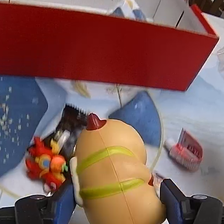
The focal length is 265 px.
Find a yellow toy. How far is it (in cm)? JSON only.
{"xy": [116, 181], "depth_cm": 12.9}
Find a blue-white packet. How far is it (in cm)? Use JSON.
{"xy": [130, 8], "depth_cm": 36.7}
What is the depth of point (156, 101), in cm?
36.3
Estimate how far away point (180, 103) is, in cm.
37.5
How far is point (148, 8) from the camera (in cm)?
48.3
